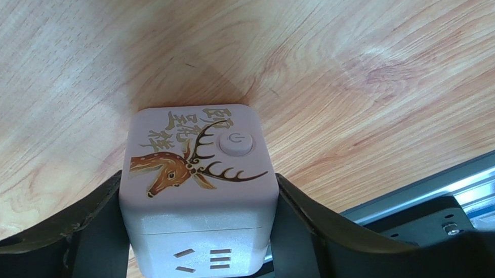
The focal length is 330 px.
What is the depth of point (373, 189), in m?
0.224
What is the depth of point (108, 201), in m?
0.105
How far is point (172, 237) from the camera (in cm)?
11.6
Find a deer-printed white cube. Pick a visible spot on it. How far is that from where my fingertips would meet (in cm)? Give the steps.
Where the fingertips would meet: pixel (200, 176), depth ≈ 14.9 cm
Deer-printed white cube: pixel (198, 185), depth ≈ 11.1 cm
Ahead = object depth − fingertip depth = 11.1 − 14.9 = -3.8 cm
Right of the fingertips ≈ -0.1 cm
Down from the fingertips ≈ -0.1 cm
Distance = √(ahead² + right² + down²) = √((-3.8)² + (-0.1)² + (-0.1)²) = 3.8 cm
